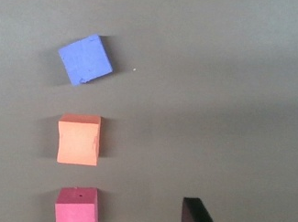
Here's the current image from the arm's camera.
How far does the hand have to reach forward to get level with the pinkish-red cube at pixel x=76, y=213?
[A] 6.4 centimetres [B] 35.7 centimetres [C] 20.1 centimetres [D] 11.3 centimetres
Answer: [B] 35.7 centimetres
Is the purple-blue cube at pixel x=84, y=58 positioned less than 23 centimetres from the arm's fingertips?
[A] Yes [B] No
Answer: [B] No
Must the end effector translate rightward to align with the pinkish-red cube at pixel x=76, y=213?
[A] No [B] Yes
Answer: [A] No
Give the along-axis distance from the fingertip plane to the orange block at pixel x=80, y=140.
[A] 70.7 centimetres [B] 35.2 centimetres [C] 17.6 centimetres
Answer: [B] 35.2 centimetres
